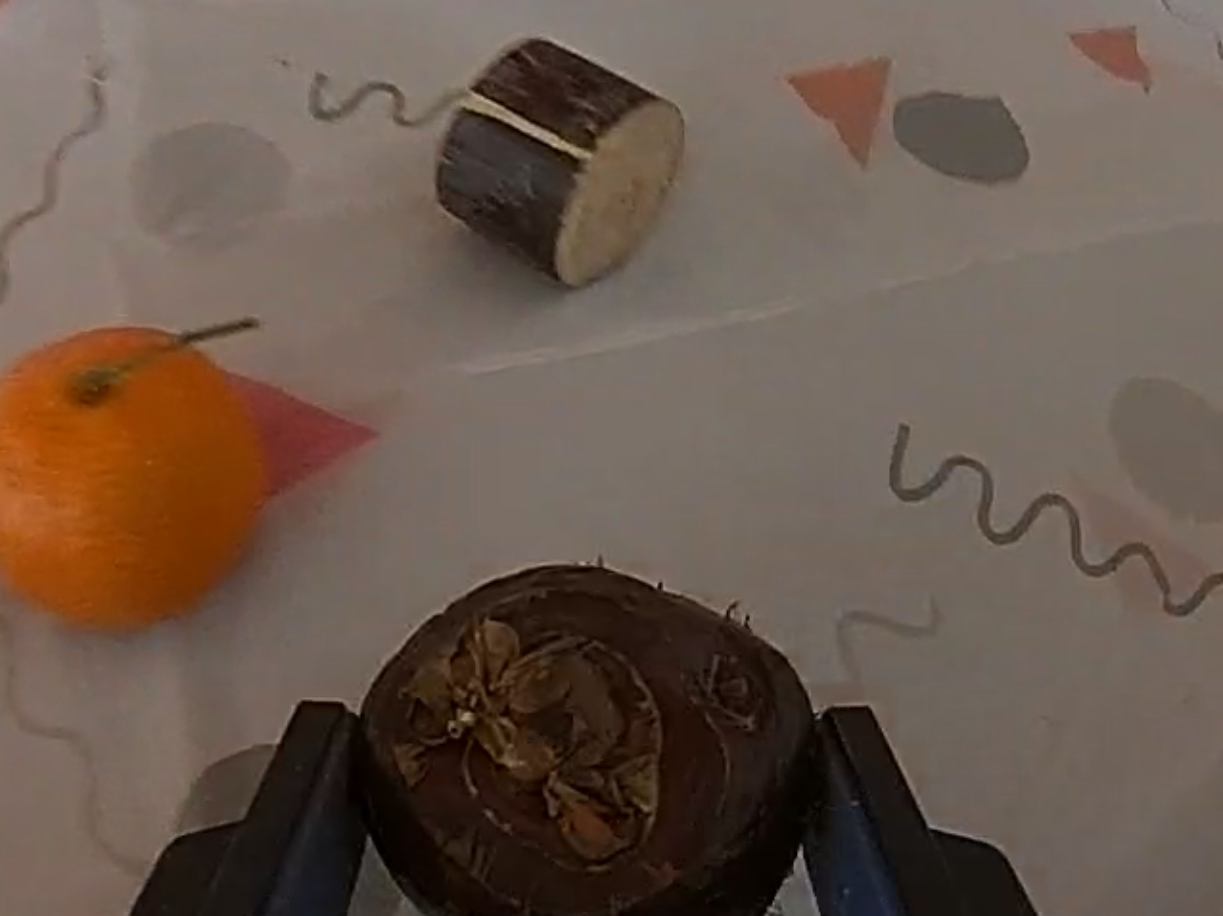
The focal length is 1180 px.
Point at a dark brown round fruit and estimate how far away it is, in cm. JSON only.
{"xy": [583, 786], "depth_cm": 10.4}
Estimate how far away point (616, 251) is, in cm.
19.8
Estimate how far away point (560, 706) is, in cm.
10.8
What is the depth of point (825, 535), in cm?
17.8
